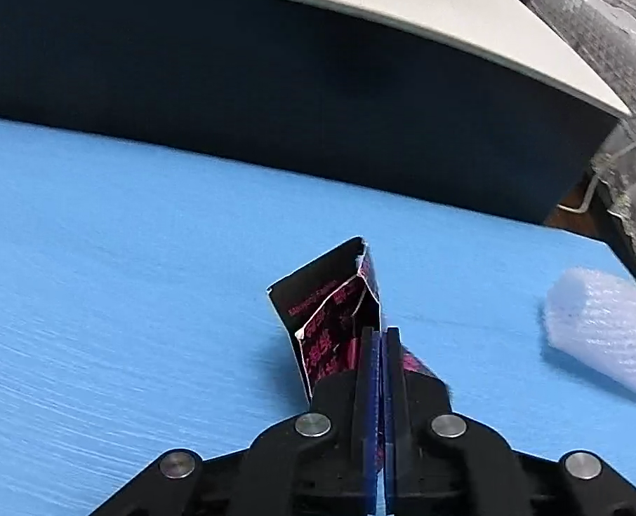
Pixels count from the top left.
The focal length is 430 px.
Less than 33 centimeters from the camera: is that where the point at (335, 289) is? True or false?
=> true
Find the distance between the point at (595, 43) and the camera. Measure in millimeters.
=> 871 millimeters or so.
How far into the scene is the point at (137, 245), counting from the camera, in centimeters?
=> Looks like 18.9 centimeters.
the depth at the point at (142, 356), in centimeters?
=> 15.8 centimeters or so.
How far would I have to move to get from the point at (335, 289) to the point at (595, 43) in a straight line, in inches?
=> The distance is about 46.6 inches.
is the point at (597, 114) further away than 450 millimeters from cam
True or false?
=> false
